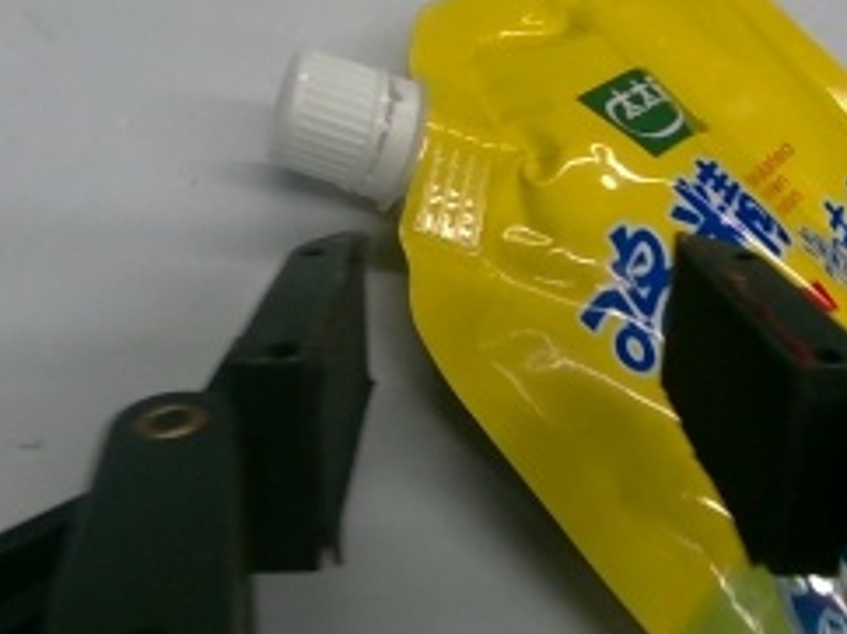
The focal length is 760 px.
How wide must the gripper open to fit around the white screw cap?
18 mm.
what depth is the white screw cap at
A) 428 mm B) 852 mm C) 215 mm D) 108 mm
D
